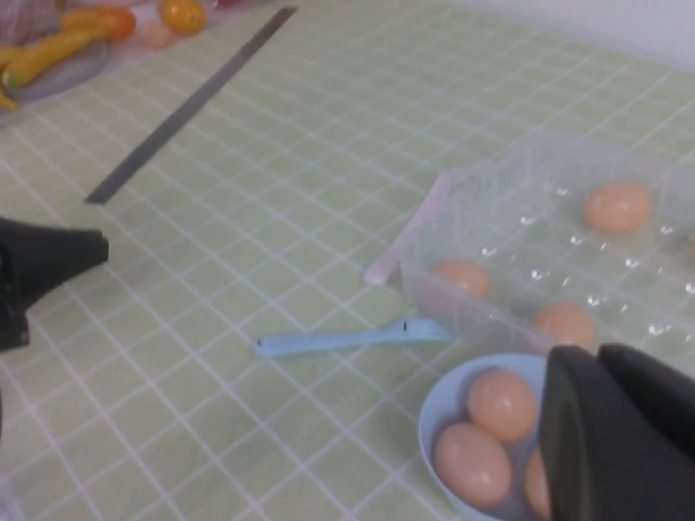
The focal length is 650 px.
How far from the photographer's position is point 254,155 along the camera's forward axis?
0.752 m

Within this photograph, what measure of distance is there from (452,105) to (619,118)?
0.182 m

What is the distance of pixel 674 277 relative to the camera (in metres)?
0.515

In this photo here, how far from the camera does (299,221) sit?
64.7 centimetres

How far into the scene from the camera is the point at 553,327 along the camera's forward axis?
0.444 metres

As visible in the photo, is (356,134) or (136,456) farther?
(356,134)

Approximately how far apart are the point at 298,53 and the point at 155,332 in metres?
0.535

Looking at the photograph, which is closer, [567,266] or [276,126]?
[567,266]

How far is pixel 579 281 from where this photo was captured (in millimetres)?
526

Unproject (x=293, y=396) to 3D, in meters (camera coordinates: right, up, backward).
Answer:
(-0.034, -0.096, -0.489)

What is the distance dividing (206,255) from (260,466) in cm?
24.2

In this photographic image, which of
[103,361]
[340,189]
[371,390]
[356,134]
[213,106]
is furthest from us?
[213,106]

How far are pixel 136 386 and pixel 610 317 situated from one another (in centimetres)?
36.7

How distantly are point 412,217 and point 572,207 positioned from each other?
0.144 metres

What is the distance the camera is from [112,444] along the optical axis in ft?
1.567

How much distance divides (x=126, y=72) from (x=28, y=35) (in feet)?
0.731

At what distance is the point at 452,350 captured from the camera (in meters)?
0.501

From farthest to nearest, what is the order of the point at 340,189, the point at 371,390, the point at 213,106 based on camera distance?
the point at 213,106 > the point at 340,189 > the point at 371,390

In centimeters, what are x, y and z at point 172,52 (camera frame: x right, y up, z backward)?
(-25.5, 33.0, -101.0)

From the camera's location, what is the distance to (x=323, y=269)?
1.934 feet

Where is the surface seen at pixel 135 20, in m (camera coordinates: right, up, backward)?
(-0.327, 0.399, -1.062)

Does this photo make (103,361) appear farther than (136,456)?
Yes

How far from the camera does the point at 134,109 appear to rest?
88.1 cm
